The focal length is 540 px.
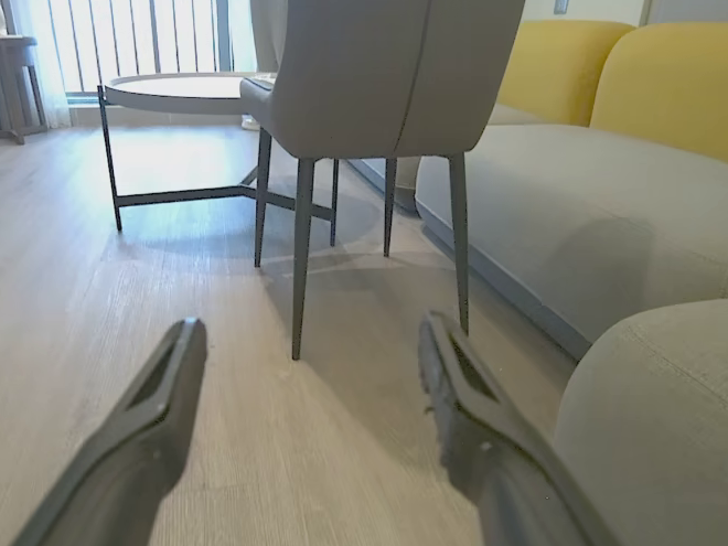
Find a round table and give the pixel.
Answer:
[174,88]

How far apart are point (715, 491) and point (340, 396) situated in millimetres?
636

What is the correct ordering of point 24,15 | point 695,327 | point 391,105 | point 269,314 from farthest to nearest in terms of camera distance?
point 24,15
point 269,314
point 391,105
point 695,327

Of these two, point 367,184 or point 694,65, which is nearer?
point 694,65

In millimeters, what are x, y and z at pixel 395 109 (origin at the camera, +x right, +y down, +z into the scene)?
(54, -290, 953)

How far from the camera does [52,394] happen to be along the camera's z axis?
0.979m

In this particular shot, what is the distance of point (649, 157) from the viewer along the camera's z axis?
1.283m

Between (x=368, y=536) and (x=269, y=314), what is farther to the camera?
(x=269, y=314)

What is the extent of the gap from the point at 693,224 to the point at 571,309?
26.6cm

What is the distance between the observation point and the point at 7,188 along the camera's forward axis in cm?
213.7

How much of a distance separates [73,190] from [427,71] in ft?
5.838

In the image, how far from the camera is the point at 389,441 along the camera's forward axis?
0.907 m

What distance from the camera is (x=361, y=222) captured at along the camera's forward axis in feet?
6.111

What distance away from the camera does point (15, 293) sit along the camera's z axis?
52.19 inches

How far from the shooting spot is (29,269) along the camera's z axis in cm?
144.8

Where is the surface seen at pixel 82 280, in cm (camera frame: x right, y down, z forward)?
(-76.4, 2.0, 140.8)

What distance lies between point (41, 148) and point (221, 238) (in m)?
1.780

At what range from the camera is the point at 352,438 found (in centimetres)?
91.3
